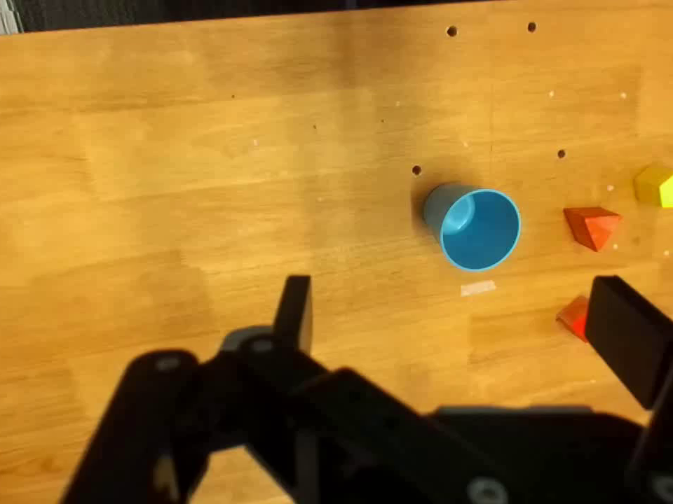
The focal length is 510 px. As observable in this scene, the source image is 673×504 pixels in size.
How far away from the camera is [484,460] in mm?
73

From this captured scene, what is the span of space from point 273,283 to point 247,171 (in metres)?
0.12

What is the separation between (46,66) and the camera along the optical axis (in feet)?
1.47

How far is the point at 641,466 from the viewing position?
71 millimetres

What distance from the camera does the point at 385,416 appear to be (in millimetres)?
86

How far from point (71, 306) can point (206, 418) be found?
0.46m

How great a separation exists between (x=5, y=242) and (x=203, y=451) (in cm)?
46.3

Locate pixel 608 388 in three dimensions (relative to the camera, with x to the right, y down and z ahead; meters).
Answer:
(0.338, 0.170, 0.623)

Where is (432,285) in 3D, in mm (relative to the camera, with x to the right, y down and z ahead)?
(104, 37, 550)

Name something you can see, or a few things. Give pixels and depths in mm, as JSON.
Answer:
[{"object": "yellow block", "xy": [663, 187], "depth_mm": 516}, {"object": "triangular red block", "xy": [593, 227], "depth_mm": 515}, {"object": "short pale strip", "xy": [477, 288], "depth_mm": 559}]

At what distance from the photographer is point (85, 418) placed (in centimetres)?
54.4

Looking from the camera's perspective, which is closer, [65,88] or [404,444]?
[404,444]

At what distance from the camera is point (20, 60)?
44.3 centimetres

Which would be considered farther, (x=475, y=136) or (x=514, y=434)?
(x=475, y=136)

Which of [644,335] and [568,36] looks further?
[568,36]

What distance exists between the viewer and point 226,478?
59.2 cm

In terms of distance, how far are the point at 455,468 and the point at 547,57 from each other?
0.52m

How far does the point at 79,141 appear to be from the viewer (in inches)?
18.36
